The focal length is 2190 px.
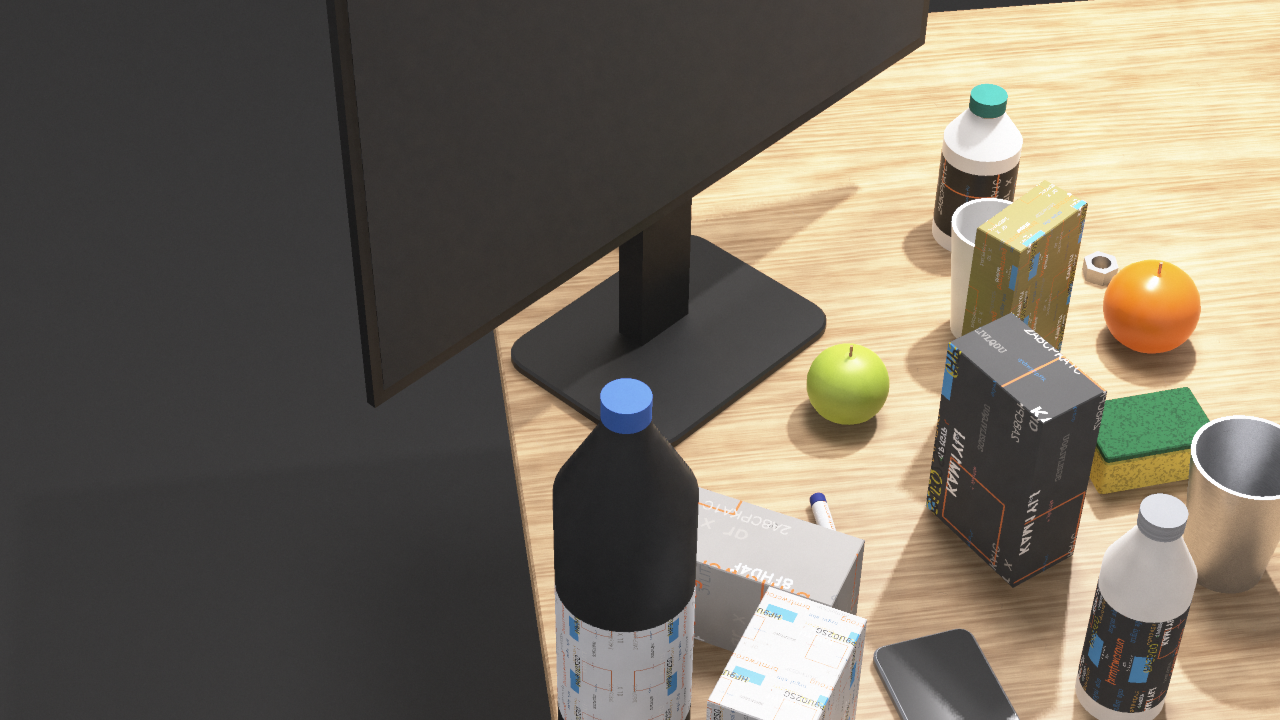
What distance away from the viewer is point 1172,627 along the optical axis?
1.415 m

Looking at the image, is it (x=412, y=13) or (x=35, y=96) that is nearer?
(x=412, y=13)

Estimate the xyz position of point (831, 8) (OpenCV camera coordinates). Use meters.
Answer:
(0.148, -0.271, 1.691)

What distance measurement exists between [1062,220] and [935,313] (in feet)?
0.668

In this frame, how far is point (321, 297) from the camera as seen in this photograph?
2897 millimetres

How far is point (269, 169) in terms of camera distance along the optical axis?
310.0cm

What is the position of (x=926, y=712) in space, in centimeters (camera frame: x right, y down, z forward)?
(19.3, 23.7, 147.5)

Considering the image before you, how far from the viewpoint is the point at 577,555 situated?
1302mm

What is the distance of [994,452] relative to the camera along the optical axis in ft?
4.991

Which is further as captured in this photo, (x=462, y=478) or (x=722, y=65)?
(x=462, y=478)

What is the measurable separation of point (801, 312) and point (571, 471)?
519 millimetres

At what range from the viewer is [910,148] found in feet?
6.413

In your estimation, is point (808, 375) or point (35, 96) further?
point (35, 96)

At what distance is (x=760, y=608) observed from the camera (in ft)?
4.407

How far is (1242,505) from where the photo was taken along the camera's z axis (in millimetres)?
1493

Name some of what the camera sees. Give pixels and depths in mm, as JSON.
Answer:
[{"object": "sponge", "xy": [1146, 440], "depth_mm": 1625}]

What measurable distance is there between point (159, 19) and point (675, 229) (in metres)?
1.897

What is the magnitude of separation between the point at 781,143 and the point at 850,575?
1.921 ft
